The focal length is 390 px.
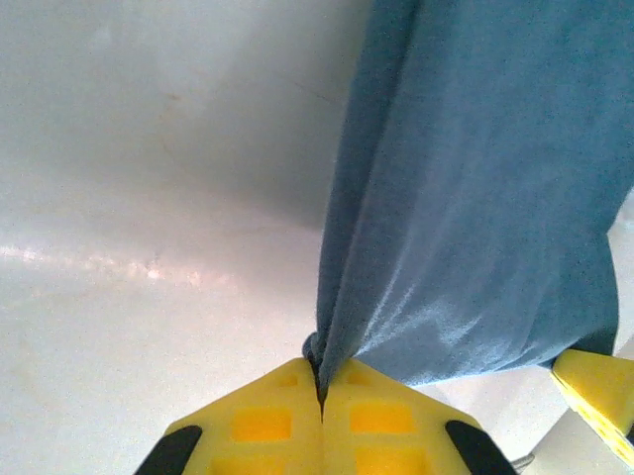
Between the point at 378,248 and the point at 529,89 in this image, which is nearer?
the point at 378,248

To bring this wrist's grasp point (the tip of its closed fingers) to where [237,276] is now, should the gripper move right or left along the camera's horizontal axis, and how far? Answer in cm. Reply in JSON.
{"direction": "left", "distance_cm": 2.8}

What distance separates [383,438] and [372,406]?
0.037ft

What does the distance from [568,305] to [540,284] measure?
26 millimetres

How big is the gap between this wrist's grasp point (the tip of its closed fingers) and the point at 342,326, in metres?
0.02

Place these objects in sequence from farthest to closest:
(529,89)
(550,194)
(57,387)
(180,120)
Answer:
(550,194) > (529,89) > (57,387) > (180,120)

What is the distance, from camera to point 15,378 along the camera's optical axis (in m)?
0.11

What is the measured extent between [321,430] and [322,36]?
0.09 meters

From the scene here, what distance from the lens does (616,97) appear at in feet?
0.61

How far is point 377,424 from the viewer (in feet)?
0.24

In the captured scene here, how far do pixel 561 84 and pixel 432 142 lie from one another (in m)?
0.08

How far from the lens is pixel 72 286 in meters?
0.10

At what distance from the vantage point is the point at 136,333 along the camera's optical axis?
0.12 m

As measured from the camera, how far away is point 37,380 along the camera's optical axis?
0.371 feet

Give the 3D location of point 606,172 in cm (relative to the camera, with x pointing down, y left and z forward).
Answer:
(-3.5, -15.8, 21.1)

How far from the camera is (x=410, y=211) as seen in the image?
0.14 meters

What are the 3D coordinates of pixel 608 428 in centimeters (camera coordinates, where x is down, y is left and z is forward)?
(9.0, -13.7, 18.2)

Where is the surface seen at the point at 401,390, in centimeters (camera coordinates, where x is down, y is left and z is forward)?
(3.0, -1.6, 7.5)

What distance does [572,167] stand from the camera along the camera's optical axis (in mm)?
193

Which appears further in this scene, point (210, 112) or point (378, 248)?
point (378, 248)

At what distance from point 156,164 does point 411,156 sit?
0.264ft

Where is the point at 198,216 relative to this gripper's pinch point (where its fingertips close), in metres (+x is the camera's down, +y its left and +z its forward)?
(-0.041, 0.036, 0.018)

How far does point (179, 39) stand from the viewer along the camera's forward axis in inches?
3.44

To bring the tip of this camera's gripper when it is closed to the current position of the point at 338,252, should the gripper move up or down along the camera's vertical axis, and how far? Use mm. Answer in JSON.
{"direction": "up", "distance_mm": 30}

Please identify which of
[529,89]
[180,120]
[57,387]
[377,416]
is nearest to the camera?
[377,416]

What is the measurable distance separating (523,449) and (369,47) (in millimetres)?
634

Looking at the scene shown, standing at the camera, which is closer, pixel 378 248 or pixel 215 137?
pixel 215 137
